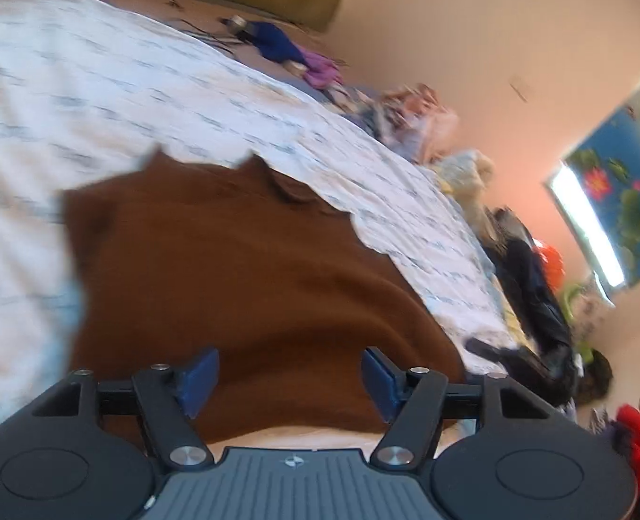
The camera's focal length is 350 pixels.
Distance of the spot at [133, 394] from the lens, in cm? Roughly 8.0 centimeters from the viewpoint.
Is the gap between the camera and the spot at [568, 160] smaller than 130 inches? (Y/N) Y
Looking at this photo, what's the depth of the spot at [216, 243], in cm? Maybe 28.9 centimeters.
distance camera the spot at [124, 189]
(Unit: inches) Depth: 9.5 inches.
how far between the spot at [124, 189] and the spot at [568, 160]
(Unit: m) Around 2.558 meters.
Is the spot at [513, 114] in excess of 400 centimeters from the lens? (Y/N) N
